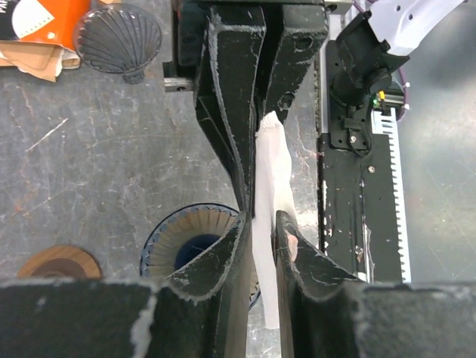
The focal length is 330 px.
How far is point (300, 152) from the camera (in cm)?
50.3
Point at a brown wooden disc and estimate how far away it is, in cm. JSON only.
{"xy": [62, 261], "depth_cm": 39.9}
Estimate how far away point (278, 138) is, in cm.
14.9
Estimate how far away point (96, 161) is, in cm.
45.4
